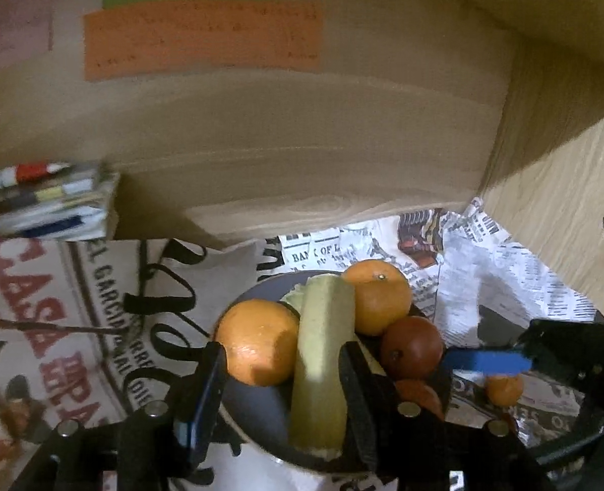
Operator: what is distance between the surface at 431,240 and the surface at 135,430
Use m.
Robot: 0.444 meters
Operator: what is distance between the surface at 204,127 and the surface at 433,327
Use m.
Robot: 0.251 meters
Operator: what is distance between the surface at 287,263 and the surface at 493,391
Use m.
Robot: 0.251 meters
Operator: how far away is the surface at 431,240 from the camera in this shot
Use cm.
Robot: 43.2 centimeters
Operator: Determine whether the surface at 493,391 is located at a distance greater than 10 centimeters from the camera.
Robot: yes
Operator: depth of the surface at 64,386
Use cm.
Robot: 15.5 centimeters
